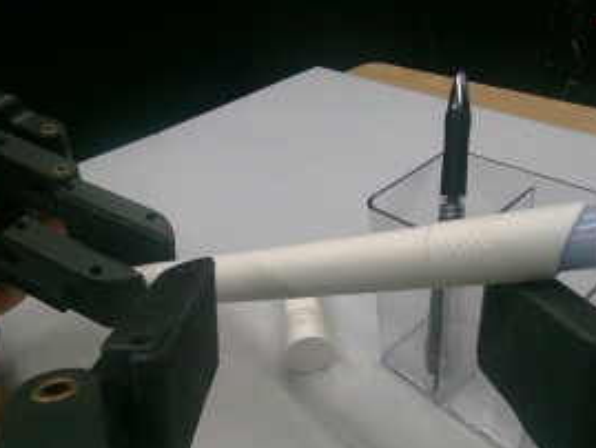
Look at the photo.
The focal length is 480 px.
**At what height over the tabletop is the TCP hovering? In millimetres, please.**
136 millimeters

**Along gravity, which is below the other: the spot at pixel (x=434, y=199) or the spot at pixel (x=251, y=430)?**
The spot at pixel (x=251, y=430)

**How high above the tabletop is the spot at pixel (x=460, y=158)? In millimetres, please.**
104 millimeters

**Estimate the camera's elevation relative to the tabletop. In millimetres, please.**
212 millimeters

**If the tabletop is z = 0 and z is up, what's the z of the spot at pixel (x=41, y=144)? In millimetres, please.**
154 millimeters

